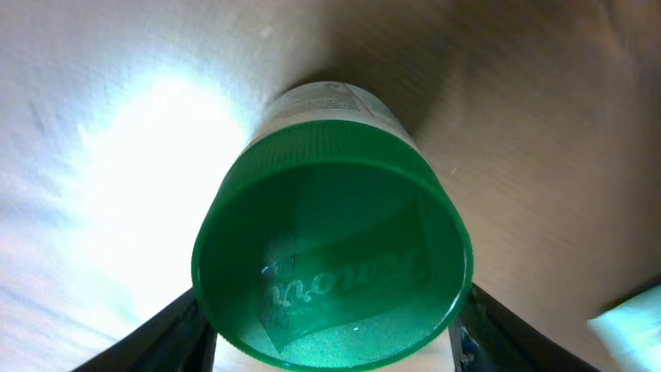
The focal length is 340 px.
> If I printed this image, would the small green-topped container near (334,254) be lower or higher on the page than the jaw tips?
Higher.
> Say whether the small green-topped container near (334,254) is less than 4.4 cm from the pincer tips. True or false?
True.
